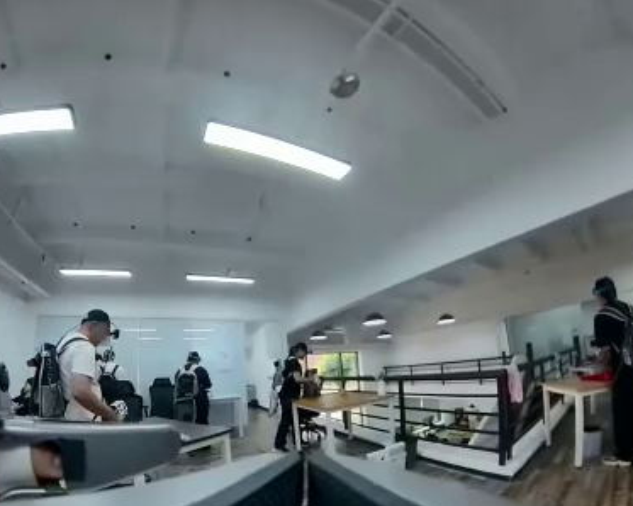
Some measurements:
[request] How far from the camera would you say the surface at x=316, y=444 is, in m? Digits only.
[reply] 3.017
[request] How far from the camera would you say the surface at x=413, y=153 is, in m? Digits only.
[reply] 3.238
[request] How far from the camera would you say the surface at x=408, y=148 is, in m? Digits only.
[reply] 3.169
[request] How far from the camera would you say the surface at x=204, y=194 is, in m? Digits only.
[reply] 3.696
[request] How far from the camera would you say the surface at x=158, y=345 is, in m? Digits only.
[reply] 4.211
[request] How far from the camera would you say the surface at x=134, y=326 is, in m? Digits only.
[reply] 4.162
